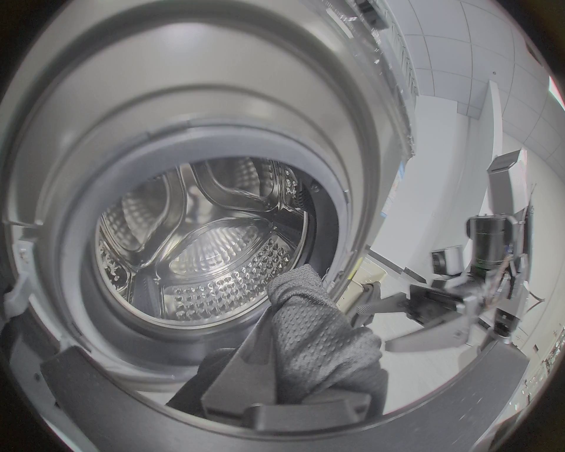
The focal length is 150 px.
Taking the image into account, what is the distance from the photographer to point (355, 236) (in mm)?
247

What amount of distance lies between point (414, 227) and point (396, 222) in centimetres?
26.7

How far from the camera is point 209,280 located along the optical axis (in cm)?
44.0

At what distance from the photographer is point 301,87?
8.6 centimetres

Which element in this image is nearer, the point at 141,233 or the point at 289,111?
the point at 289,111

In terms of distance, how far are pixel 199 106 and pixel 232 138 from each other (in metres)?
0.03

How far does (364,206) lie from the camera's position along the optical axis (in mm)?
216

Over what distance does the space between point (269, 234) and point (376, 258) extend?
2.21 m

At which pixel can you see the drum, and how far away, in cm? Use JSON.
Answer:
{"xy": [199, 248], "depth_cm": 39.8}

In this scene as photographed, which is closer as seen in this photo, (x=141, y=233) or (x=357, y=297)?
(x=141, y=233)

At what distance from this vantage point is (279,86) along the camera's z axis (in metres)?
0.08

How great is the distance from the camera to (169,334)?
17.3 centimetres

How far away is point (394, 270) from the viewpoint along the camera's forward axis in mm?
1924

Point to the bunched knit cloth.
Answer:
[320, 336]

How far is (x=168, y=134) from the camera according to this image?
5.6 cm

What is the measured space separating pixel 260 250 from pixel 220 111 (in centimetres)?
47.4

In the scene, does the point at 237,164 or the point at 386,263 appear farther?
the point at 386,263

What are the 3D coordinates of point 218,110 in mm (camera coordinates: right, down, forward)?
(-34, -62, 67)

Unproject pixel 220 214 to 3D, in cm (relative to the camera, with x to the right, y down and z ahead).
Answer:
(-16.2, -2.7, 38.9)
